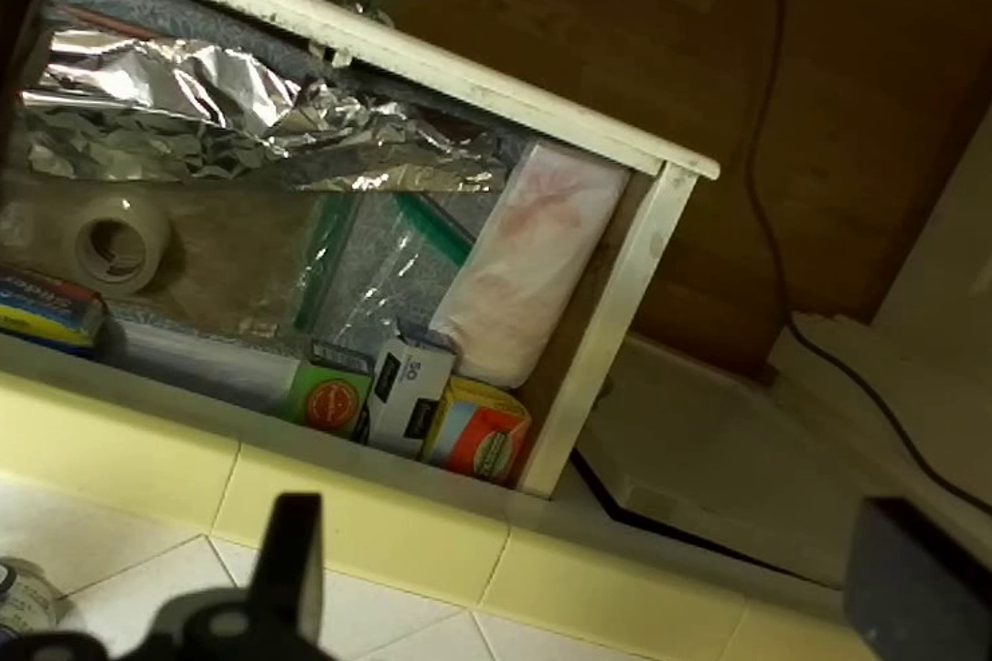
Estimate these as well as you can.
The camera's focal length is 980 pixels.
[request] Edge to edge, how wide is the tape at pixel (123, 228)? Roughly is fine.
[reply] approx. 6 cm
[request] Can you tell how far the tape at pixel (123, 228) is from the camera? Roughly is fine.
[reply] approx. 65 cm
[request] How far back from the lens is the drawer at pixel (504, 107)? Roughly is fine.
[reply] approx. 56 cm
